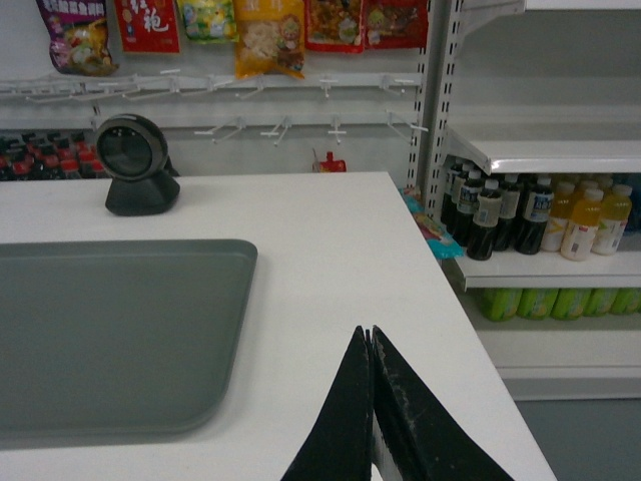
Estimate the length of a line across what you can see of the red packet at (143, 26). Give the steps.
Physical size ≈ 14.0 cm
Edges: (119, 26), (176, 26)
Size in pixels = 176 − 119 = 57 px
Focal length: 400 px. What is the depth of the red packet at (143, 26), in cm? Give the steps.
Distance = focal length × physical size / size in pixels = 400 × 14.0 / 57 = 98.2 cm
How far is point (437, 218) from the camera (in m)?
1.257
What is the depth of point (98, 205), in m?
0.614
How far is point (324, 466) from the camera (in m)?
0.060
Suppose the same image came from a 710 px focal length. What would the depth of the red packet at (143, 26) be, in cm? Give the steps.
Distance = focal length × physical size / size in pixels = 710 × 14.0 / 57 = 174.4 cm
